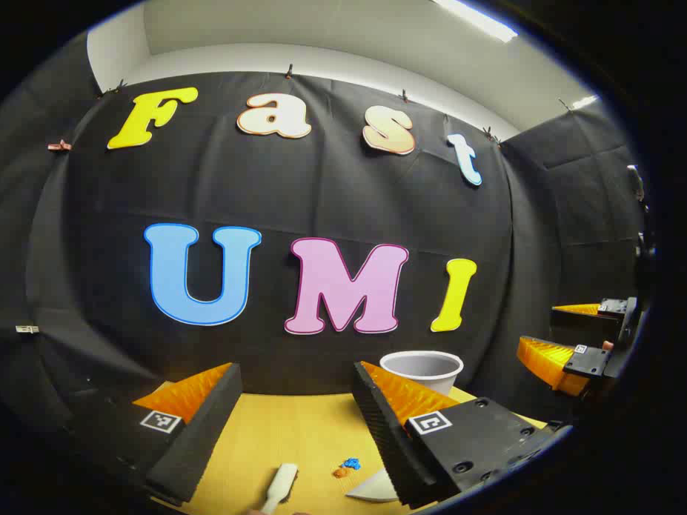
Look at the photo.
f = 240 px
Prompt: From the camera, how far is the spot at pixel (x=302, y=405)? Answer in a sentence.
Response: I'd say 61.4cm.

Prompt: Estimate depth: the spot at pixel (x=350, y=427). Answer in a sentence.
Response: That's 50.5cm.

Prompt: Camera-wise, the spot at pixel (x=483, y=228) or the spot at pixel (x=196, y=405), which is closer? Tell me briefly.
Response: The spot at pixel (x=196, y=405), it seems.

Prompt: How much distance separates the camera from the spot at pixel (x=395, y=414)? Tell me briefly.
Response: Looks like 8.3cm.

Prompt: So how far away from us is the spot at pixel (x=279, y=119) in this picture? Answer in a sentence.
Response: It's 64.9cm away.

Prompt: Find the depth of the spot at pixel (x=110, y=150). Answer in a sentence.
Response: It's about 41.7cm away.

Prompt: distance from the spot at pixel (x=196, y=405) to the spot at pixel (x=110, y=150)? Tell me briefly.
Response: Around 92.2cm, point to point.

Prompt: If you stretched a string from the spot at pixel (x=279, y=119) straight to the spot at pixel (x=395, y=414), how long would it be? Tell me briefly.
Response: Roughly 85.6cm in a straight line.

